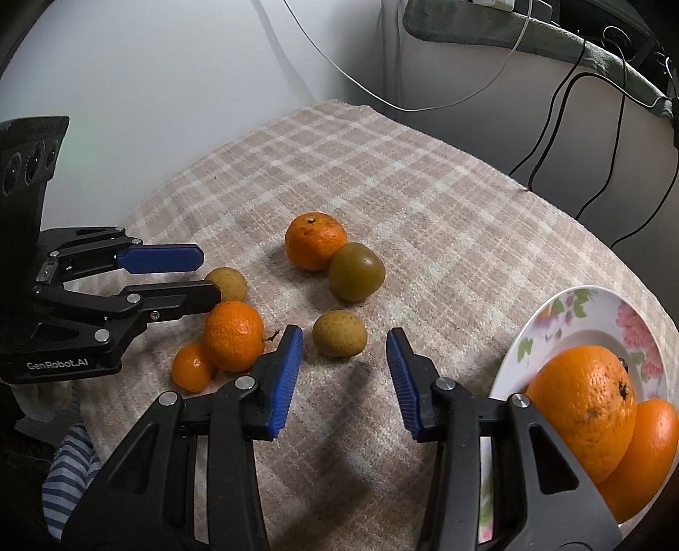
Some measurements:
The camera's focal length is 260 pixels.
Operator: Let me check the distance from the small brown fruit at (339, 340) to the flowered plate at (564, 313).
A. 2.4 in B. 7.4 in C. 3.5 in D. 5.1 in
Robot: D
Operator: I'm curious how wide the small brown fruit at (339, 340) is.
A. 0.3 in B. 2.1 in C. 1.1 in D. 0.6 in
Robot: C
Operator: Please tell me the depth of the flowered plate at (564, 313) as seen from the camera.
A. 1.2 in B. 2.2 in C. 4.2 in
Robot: C
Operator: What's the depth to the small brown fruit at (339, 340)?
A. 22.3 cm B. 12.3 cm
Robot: B
